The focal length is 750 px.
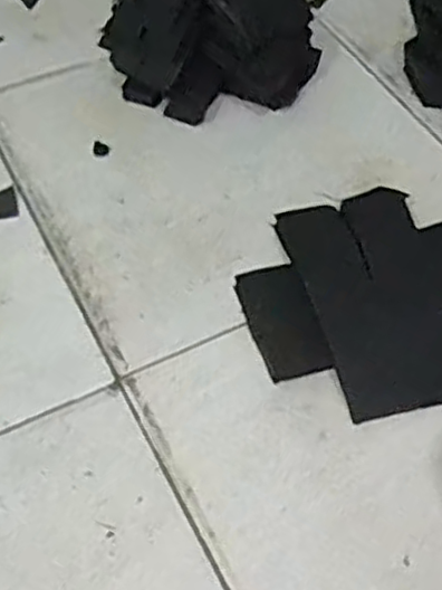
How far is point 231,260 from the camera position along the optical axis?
0.666 m

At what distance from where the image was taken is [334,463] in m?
0.548

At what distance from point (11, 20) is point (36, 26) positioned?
3.1 centimetres

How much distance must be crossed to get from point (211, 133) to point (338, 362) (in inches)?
12.03

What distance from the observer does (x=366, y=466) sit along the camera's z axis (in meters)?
0.544

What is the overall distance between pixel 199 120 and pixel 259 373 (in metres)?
0.315

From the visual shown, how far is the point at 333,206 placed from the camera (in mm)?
697

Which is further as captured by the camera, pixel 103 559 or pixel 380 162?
pixel 380 162

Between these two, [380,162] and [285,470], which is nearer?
[285,470]

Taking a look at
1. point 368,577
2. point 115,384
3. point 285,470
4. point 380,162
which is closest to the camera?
point 368,577

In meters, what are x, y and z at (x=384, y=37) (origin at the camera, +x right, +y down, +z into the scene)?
(0.188, -0.293, 0.872)

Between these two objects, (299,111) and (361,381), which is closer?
(361,381)

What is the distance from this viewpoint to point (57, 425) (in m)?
0.579

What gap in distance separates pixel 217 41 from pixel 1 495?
479mm

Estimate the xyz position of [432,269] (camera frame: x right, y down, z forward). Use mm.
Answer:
(183, -22, 641)

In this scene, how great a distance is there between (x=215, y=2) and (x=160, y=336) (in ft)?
1.128

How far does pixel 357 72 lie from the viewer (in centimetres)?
83.9

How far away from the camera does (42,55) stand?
2.828ft

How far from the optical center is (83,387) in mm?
600

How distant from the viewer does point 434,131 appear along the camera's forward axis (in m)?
0.775

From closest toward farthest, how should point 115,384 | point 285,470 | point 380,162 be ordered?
point 285,470 → point 115,384 → point 380,162

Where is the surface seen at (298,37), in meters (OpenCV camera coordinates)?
(0.082, -0.265, 0.797)

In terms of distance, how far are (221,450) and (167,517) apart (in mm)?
63
